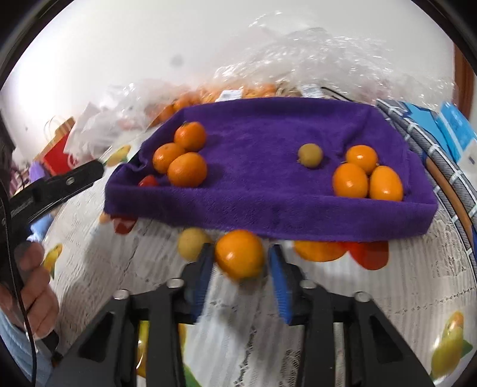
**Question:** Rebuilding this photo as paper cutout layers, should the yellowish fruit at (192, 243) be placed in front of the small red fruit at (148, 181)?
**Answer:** Yes.

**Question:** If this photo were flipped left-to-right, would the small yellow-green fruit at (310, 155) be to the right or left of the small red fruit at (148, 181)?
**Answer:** Left.

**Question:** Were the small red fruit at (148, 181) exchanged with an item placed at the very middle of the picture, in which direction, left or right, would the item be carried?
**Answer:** Left.

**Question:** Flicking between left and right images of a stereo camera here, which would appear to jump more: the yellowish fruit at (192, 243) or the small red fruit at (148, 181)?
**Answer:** The yellowish fruit.

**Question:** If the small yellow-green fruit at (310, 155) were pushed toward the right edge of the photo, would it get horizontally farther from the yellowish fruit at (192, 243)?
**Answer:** Yes.

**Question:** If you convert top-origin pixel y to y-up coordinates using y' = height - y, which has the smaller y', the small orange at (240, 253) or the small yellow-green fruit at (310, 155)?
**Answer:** The small orange.

